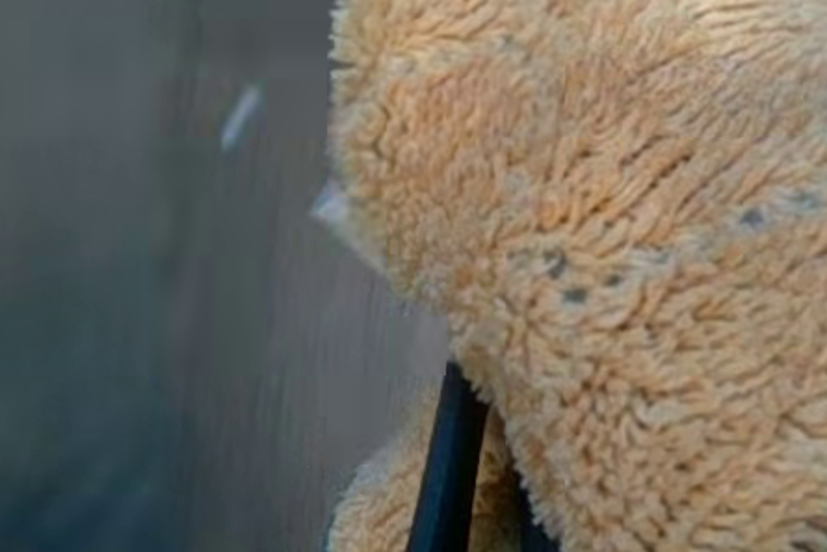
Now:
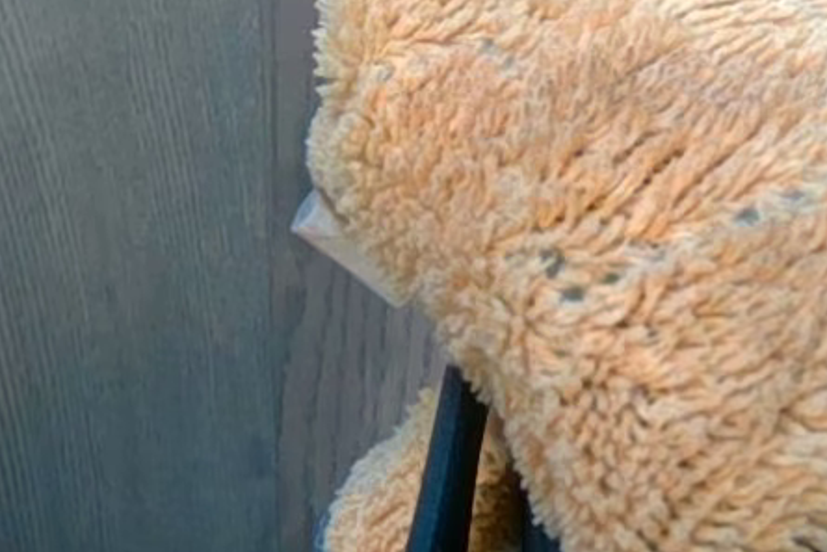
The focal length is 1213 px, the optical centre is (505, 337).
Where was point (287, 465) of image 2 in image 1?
[178, 396]
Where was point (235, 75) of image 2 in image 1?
out of view
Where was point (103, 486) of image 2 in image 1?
out of view
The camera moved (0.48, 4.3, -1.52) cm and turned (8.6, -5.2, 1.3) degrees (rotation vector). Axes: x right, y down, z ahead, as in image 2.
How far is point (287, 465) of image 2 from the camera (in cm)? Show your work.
Same point in image 1: (178, 396)
Lens distortion: small
Corrected for the turn = (178, 396) rotated by (-8.6, 5.2, -1.3) degrees = (292, 584)
Shift in y = 584 - 465 = 119 px
Pixels from centre = 584 - 337 = 247 px
Depth = (focal length * move down - pixels from centre * move ahead) / shift = (1213 * 4.3 - 247 * (-1.52)) / 119 = (5215.9 - (-375.44)) / 119 = 5591.34 / 119 = 47.0 cm
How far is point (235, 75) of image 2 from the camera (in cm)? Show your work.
Same point in image 1: out of view, so can't triangulate
Depth by eye: about 40.6 cm
